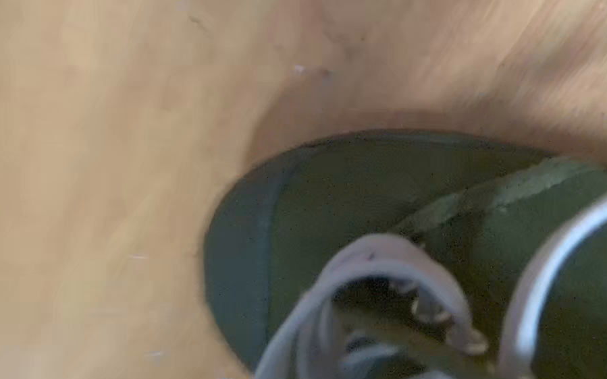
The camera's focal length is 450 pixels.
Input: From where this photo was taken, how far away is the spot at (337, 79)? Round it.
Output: around 17 cm
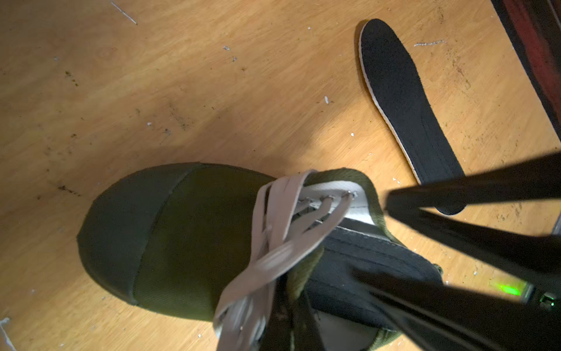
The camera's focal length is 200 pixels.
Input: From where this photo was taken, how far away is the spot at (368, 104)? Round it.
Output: around 23 cm
